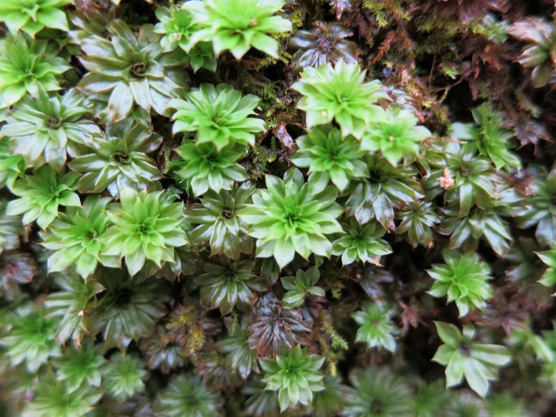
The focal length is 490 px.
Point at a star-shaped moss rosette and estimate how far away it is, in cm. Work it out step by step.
Location: (131, 71)
Edge pixels: (80, 47), (181, 94)
Size in the image = √((181 − 80)² + (94 − 47)²) = 111 px
Real size ≈ 1.6 cm
Distance = focal length × real size / size in the image = 490 × 1.6 / 111 = 7.1 cm
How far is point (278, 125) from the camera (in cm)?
7.3
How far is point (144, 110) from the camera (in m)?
0.07
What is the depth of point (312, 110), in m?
0.06
